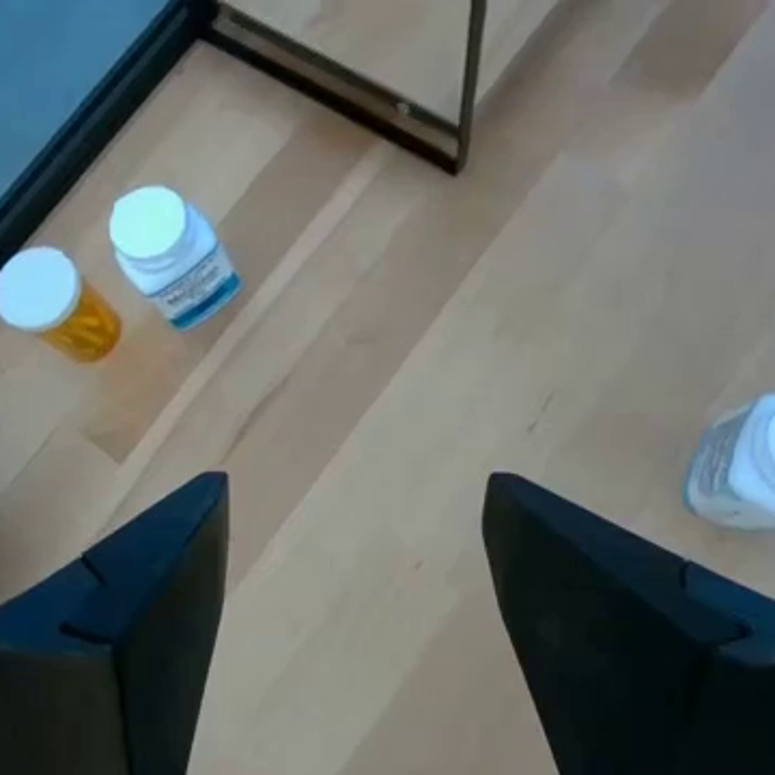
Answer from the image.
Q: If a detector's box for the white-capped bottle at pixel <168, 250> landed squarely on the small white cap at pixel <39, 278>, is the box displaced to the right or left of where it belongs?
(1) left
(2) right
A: (1) left
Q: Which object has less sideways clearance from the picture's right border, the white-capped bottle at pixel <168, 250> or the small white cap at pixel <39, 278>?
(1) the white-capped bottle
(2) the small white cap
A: (1) the white-capped bottle
